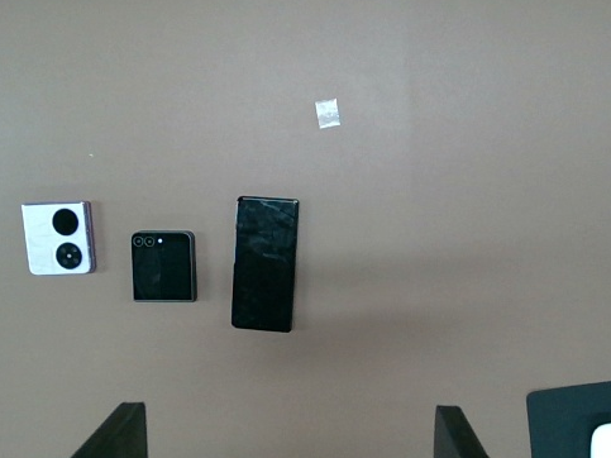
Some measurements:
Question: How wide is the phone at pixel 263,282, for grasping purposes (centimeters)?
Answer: I'd say 7.0 cm.

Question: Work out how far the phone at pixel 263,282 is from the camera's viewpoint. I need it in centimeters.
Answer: 56.4 cm or so.

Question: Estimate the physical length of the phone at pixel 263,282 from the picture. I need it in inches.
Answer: About 6.0 in, I think.

